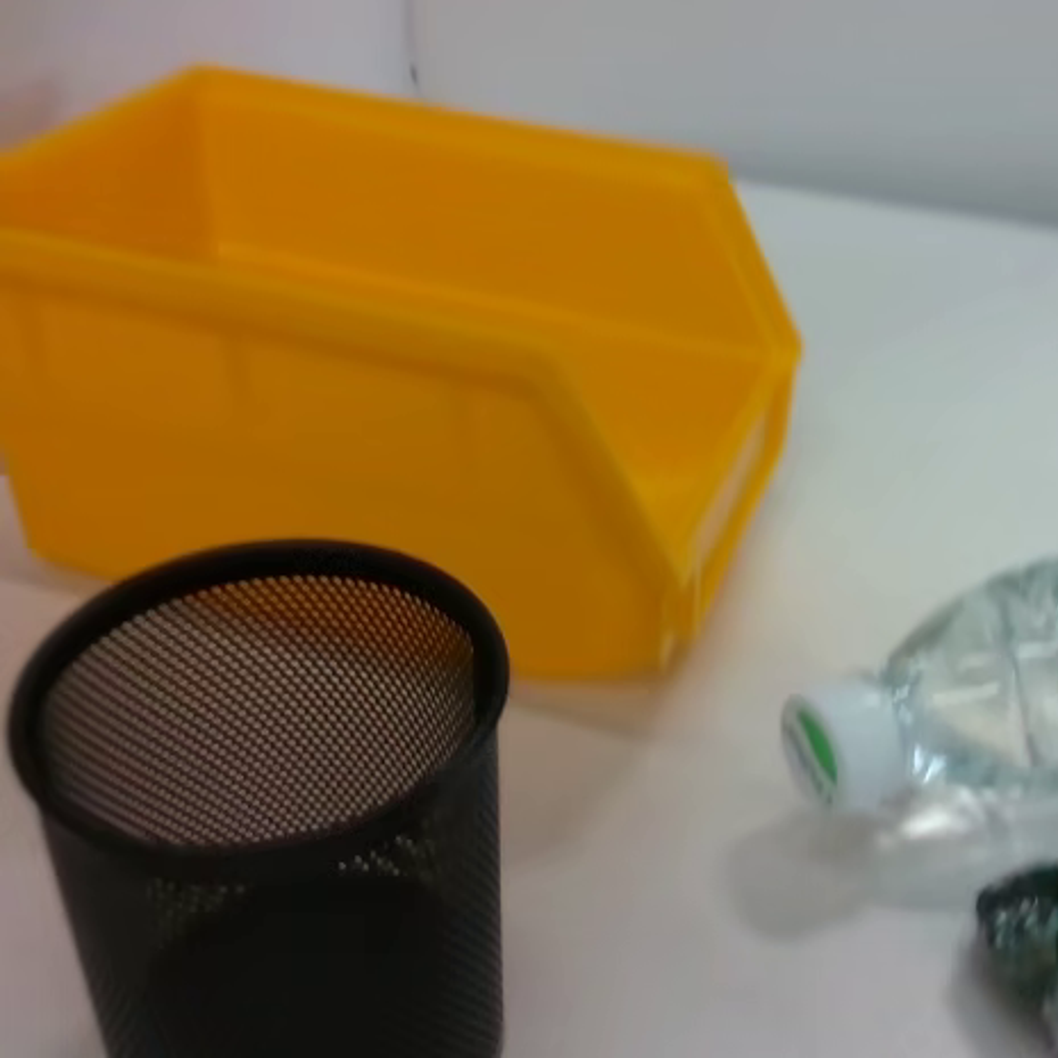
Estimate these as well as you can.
what is distance of the bottle cap @ (842, 729) to the camera
around 327 mm
Width across the bottle cap @ (842, 729), please.
around 29 mm
Now find how far the bottle cap @ (842, 729) is from the yellow trash can @ (483, 346).
around 123 mm
